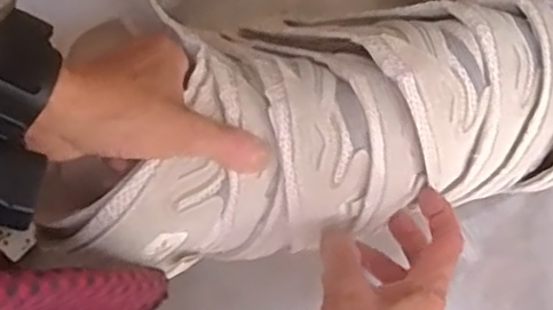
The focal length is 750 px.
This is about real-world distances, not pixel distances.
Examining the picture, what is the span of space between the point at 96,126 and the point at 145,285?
99 mm

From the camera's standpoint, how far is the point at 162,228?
0.424 m

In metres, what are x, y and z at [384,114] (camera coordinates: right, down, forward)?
(0.063, -0.023, 0.437)

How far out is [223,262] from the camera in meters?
0.521

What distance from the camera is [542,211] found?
0.575 m

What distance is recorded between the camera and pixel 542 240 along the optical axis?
568 mm

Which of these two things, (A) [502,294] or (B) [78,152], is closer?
(B) [78,152]

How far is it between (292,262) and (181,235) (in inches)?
4.56

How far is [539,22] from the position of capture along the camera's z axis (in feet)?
1.546

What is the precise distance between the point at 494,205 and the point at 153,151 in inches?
11.50

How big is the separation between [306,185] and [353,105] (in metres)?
0.055

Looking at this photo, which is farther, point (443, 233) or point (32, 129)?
point (443, 233)

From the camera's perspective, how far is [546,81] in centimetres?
47.3

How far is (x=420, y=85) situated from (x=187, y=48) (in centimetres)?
13.8

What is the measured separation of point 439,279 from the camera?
0.427 m

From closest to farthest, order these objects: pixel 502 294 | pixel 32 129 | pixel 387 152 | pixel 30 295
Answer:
pixel 30 295, pixel 32 129, pixel 387 152, pixel 502 294

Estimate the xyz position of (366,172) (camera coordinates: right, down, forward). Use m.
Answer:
(0.054, 0.010, 0.448)

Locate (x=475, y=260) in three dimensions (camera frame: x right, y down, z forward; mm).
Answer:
(146, 77, 553)

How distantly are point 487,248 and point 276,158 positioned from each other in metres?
0.207

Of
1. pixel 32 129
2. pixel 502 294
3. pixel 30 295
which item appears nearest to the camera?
pixel 30 295

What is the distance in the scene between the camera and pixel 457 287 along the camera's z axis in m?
0.547

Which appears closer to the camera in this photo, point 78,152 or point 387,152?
point 78,152

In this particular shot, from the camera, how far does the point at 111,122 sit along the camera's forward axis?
370 mm
